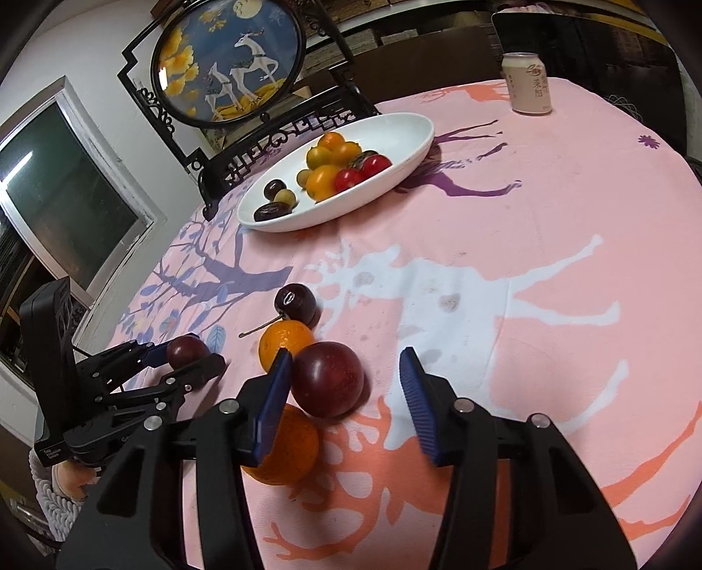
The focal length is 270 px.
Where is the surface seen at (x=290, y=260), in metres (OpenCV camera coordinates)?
(-0.053, -0.024, 0.245)

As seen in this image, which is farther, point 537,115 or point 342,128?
point 342,128

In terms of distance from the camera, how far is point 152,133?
37.82 inches

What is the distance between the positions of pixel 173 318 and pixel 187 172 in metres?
1.32

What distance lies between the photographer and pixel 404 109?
42.2 cm

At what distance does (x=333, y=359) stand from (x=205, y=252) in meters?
0.34

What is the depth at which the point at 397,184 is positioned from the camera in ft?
0.74

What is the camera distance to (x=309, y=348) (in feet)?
0.43

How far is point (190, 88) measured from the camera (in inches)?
13.59

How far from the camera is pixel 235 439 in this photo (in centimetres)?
6.2

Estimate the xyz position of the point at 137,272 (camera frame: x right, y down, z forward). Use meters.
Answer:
(-1.030, -0.069, 1.033)

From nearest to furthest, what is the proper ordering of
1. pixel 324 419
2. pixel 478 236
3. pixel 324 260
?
pixel 324 419
pixel 478 236
pixel 324 260

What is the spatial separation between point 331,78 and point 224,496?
1.32m

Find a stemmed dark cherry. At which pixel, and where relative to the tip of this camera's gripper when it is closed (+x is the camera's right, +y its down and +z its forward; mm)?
[296,302], offset (-34, -26, 41)

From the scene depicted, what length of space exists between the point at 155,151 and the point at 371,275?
1476mm

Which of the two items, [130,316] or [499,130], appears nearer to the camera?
[499,130]

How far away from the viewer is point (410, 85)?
86.6 centimetres

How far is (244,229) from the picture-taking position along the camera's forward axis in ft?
1.11
